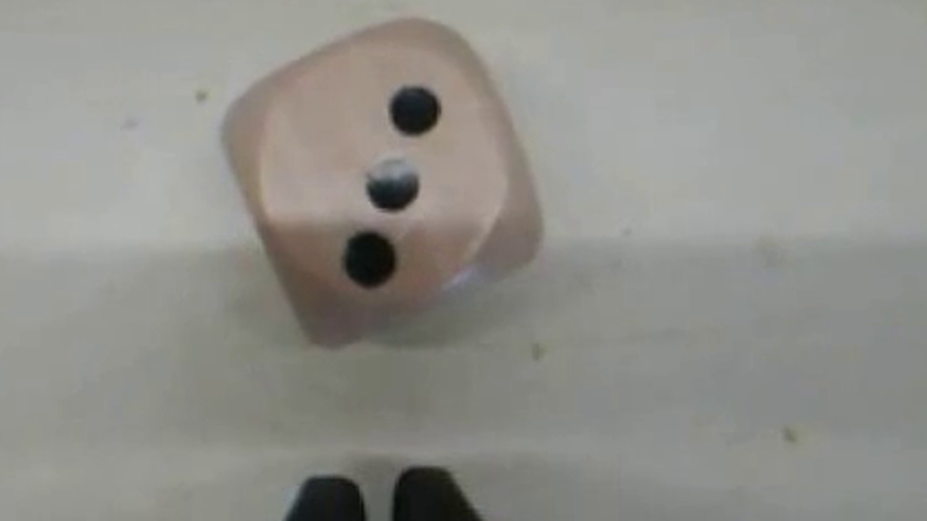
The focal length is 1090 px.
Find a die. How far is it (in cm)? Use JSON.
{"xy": [375, 156], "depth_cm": 11.1}
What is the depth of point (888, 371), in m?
0.138
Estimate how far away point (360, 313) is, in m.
0.113
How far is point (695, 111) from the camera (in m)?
0.139
